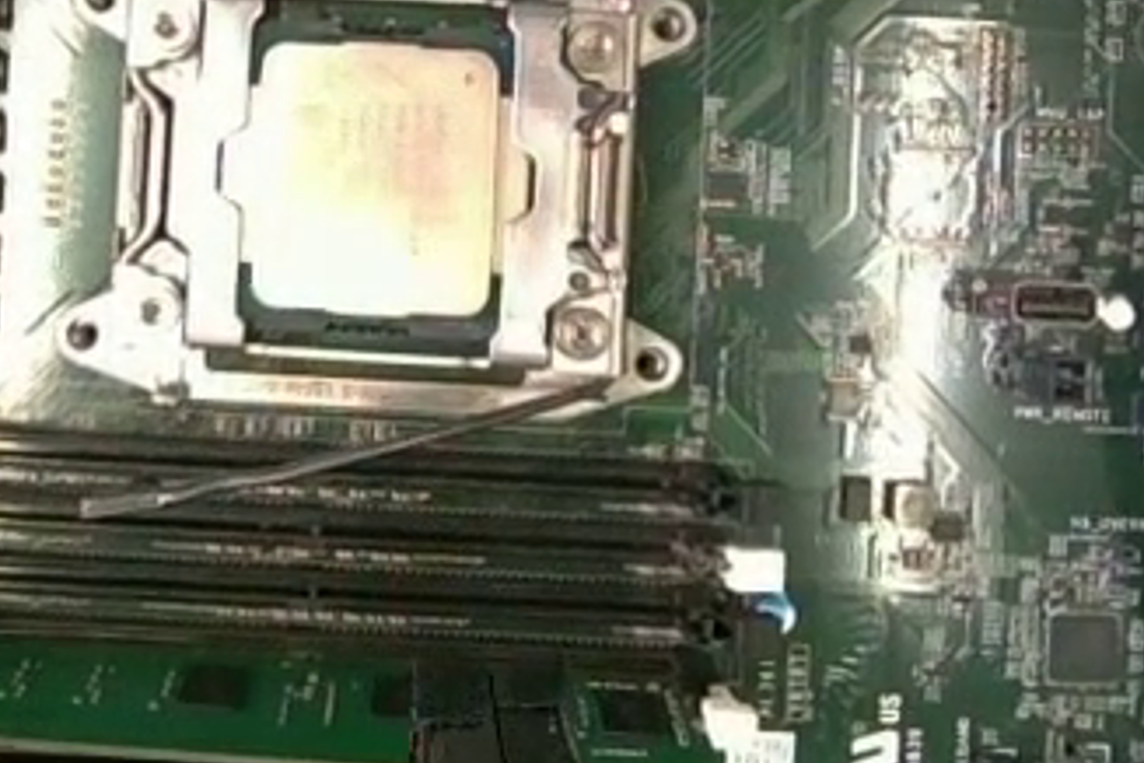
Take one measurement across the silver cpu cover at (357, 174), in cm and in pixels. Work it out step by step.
Real size ≈ 8.2 cm
Opposite edges: (123, 165), (627, 186)
Apparent size = √((627 - 123)² + (186 - 165)²) = 504 px
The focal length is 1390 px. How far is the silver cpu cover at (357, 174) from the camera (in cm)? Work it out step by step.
Distance from the camera = focal length × real size / apparent size = 1390 × 8.2 / 504 = 22.6 cm
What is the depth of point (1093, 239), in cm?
23.0
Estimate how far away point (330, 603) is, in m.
0.226
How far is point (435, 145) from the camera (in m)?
0.222
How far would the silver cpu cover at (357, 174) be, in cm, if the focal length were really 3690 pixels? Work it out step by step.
Distance from the camera = focal length × real size / apparent size = 3690 × 8.2 / 504 = 60.0 cm
